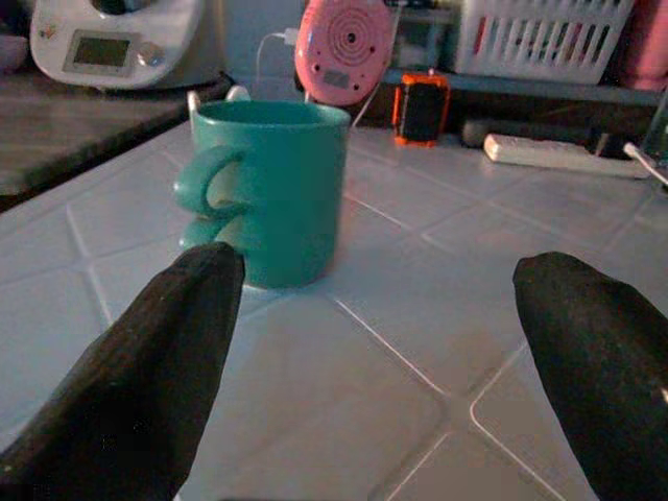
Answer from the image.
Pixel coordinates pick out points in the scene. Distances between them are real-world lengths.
Input: dist pixel (x=372, y=446) to pixel (x=134, y=133)?
Output: About 52.2 cm.
Input: What's the distance to pixel (x=372, y=446) from the camera position?
Output: 15.5 cm from the camera.
Input: How much further from the camera does pixel (x=631, y=85) appear to be than pixel (x=82, y=279)?
Output: Around 36.4 cm deeper.
Input: Looking at this photo, is pixel (x=71, y=331) farther from the camera than pixel (x=598, y=159)?
Output: No
Input: Is pixel (x=134, y=133) nearer the camera than pixel (x=602, y=276), or is it the reverse?
Output: The closer one is pixel (x=602, y=276).
Input: Let me check the distance from pixel (x=602, y=276) to pixel (x=82, y=279).
Output: The distance is about 24.8 cm.
